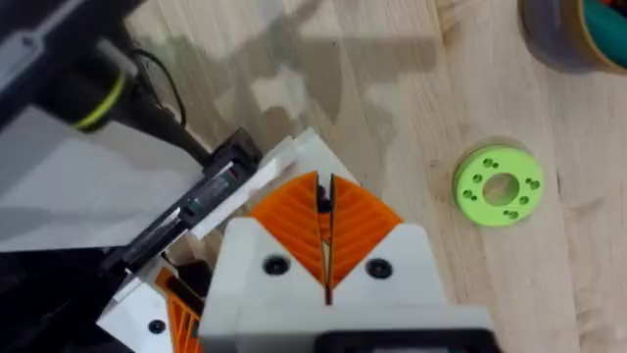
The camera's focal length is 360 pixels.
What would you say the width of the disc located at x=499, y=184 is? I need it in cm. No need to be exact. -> Approx. 9cm
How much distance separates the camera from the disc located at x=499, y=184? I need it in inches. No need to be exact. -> Approx. 15in
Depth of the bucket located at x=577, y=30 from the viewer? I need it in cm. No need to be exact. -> Approx. 26cm
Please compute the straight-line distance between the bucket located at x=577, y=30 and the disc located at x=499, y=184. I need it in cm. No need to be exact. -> Approx. 18cm
